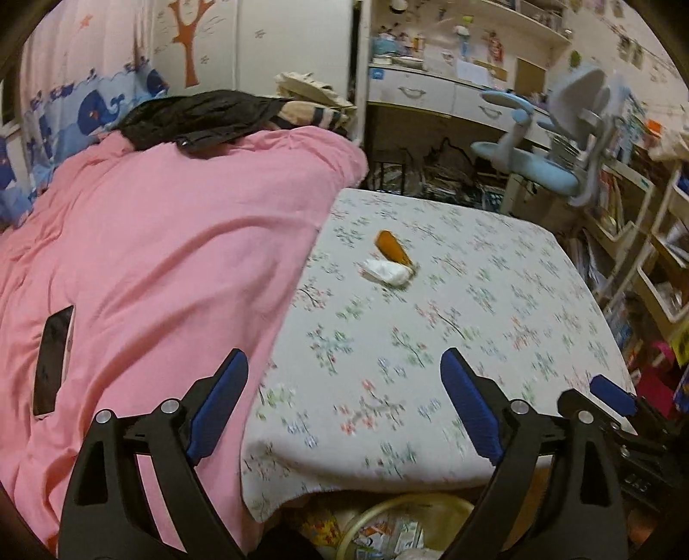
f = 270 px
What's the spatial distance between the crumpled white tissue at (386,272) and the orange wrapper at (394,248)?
5.5 cm

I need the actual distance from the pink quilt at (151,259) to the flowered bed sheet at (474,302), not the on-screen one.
38.1 cm

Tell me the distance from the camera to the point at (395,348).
25.0 cm

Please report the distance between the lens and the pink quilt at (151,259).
22.7 cm

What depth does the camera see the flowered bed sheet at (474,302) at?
30.7 cm

